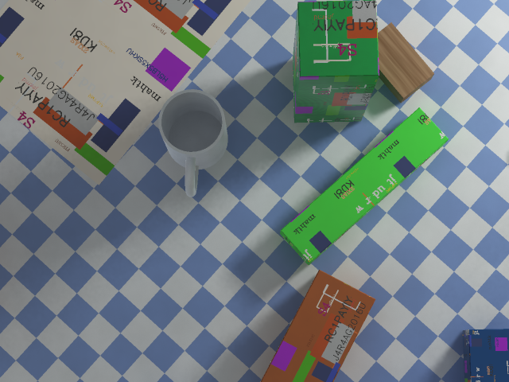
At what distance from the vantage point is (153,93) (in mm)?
1342

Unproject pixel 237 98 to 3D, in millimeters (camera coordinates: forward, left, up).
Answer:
(1341, 19, 101)

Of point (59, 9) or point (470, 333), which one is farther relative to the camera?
point (59, 9)

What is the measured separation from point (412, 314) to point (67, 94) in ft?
1.456

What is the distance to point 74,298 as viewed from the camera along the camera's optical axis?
1.312 metres

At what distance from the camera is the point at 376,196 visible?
1.288m

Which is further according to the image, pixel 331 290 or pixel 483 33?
pixel 483 33

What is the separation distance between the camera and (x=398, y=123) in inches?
52.57

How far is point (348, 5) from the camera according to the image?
1.132 metres

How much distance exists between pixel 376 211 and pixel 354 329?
0.487ft

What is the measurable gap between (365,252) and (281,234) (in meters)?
0.093

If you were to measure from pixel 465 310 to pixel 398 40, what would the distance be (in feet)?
0.976

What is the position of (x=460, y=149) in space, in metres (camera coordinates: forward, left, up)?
(1.331, -0.223, 0.045)

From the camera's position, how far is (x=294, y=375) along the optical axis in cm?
123.2

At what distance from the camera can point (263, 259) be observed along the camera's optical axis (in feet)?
4.317

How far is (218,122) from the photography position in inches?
52.48

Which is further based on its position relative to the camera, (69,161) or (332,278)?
(69,161)
